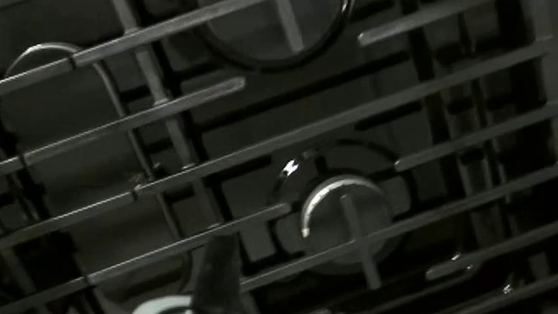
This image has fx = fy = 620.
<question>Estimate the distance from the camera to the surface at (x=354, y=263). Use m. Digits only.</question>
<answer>0.506</answer>
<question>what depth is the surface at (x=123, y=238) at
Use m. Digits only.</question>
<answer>0.490</answer>
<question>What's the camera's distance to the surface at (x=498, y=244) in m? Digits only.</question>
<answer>0.519</answer>
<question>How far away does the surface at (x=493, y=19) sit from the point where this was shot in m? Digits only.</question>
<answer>0.479</answer>
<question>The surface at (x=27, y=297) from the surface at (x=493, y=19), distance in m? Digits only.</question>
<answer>0.412</answer>
